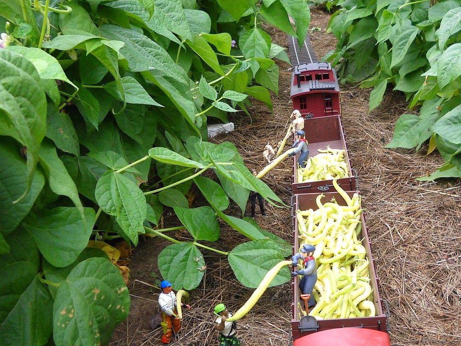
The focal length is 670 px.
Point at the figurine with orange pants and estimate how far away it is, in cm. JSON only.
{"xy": [169, 311], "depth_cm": 85.1}
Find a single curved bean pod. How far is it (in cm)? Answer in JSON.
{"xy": [259, 290], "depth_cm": 86.6}
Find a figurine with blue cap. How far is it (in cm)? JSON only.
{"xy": [306, 271], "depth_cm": 89.1}
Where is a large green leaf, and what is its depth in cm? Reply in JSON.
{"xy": [89, 310], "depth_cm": 68.7}
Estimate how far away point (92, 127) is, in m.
0.811
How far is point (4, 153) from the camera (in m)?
0.635
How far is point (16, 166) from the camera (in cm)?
63.8
